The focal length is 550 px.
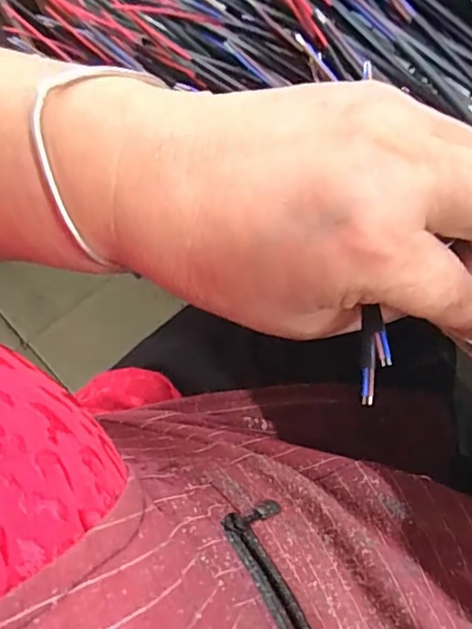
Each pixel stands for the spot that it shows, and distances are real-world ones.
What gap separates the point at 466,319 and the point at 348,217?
64 millimetres

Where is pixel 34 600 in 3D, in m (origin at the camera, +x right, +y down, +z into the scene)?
(-0.044, 0.065, 0.120)

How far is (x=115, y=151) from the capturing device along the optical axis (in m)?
0.197

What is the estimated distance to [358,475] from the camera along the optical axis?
0.286 meters

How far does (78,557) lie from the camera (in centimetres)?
13.5

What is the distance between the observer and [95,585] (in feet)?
0.437

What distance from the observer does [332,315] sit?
0.641 ft

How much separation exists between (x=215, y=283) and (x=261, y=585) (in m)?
0.113

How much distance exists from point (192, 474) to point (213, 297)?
88 millimetres

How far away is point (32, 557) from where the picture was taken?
13.2cm

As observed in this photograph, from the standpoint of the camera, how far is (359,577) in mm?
238

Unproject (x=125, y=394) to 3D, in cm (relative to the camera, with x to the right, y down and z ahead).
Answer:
(-6.7, 5.8, 36.6)

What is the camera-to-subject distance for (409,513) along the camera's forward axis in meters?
0.274

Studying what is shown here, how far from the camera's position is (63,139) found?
0.653 ft

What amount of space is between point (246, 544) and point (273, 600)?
25 millimetres

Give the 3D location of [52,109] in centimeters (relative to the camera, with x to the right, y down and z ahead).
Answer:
(-5.4, -5.8, 20.1)
